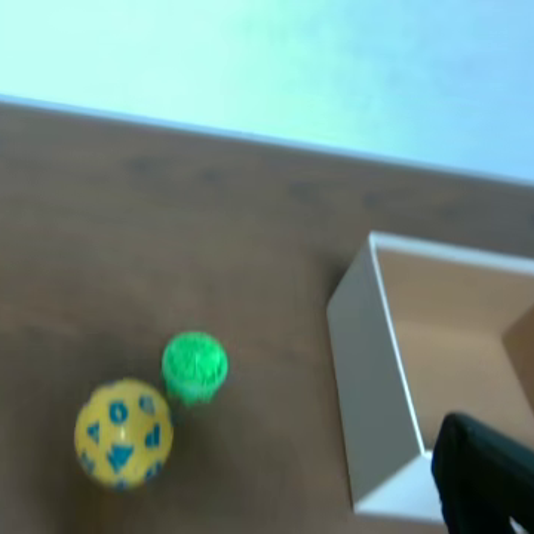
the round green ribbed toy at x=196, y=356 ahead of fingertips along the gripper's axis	23.5 cm
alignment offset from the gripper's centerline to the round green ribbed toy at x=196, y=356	left: 0.1 cm, then down: 15.4 cm
